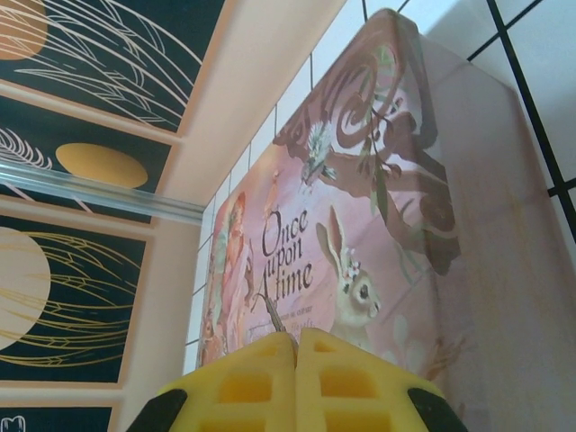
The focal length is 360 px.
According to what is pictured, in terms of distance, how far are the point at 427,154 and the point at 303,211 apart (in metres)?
0.073

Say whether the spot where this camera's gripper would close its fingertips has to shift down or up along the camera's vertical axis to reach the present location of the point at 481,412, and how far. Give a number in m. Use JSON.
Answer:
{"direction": "down", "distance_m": 0.018}

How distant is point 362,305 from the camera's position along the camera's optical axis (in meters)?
0.125

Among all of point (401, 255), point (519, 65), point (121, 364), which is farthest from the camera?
point (121, 364)

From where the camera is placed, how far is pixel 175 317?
0.794 metres

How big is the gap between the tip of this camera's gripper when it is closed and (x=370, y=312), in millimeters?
38

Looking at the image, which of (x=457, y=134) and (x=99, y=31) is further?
(x=99, y=31)

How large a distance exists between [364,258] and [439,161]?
43 millimetres

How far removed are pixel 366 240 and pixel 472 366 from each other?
0.051 meters

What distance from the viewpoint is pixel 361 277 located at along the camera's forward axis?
129 millimetres

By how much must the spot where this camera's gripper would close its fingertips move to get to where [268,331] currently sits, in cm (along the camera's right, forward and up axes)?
(-1.2, 9.2, -2.4)

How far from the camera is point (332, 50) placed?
0.382m

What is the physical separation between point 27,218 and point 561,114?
88.6 cm

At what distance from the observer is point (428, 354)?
0.097 metres

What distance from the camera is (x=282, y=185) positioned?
8.25 inches

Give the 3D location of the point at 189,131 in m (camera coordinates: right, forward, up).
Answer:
(-0.177, 0.639, 0.158)

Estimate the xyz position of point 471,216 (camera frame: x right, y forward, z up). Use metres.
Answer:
(0.064, 0.122, 0.001)

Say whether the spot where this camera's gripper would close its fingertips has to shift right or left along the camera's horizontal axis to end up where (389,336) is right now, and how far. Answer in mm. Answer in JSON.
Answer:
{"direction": "right", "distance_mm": 30}

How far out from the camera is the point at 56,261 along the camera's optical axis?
28.91 inches

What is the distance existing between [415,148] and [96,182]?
2.727 feet

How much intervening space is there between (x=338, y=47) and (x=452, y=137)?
28.1cm

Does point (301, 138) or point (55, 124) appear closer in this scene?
point (301, 138)

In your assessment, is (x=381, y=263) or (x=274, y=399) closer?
(x=274, y=399)

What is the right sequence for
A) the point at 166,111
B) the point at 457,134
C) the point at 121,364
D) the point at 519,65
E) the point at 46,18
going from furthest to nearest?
the point at 121,364
the point at 166,111
the point at 46,18
the point at 519,65
the point at 457,134

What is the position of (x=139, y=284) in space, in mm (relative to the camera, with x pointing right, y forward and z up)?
(-332, 790, -145)

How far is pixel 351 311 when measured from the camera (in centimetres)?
12.9

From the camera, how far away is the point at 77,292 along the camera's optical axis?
0.731 m
